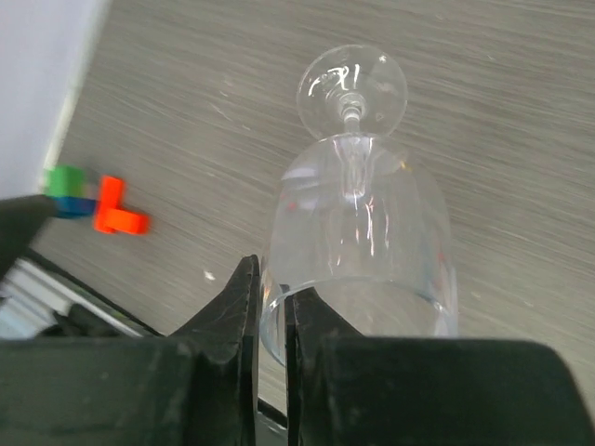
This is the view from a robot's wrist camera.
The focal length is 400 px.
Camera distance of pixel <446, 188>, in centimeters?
~41.2 centimeters.
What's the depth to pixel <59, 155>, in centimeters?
~58.8 centimeters.
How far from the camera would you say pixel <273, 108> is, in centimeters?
~47.7 centimeters.
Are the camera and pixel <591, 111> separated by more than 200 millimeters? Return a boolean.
True
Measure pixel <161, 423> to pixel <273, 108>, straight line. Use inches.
~18.6 inches.
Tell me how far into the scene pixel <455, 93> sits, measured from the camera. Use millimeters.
~413 millimeters.
